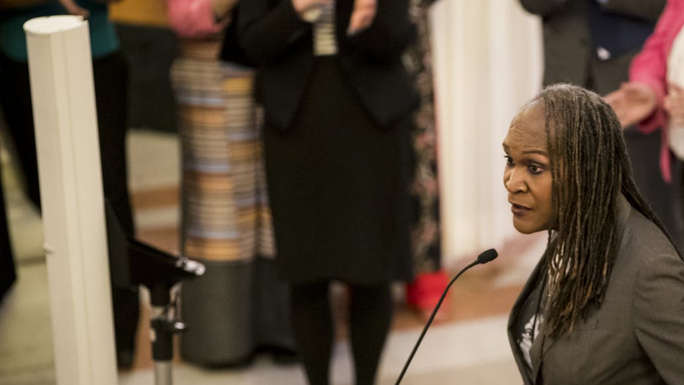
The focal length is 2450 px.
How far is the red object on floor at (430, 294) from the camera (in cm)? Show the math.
Edges: (444, 270), (416, 313)
Real span ≈ 19.6 cm
Apparent span = sqrt((444 - 416)^2 + (313 - 270)^2) = 51 px
Distance from the camera = focal length * real span / apparent span = 2450 * 19.6 / 51 = 941.6 cm
